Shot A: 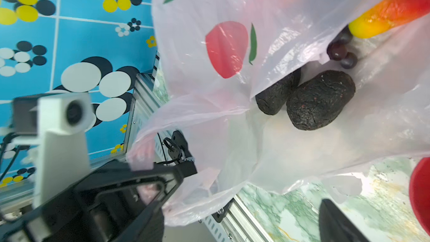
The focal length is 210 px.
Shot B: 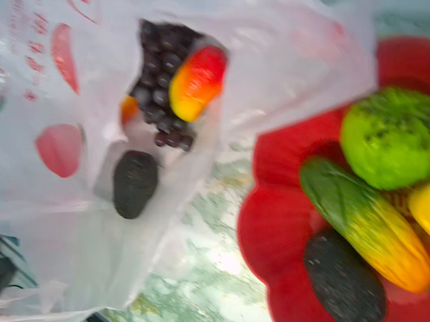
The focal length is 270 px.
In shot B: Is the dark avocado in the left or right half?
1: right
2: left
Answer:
2
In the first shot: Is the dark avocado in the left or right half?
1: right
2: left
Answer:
1
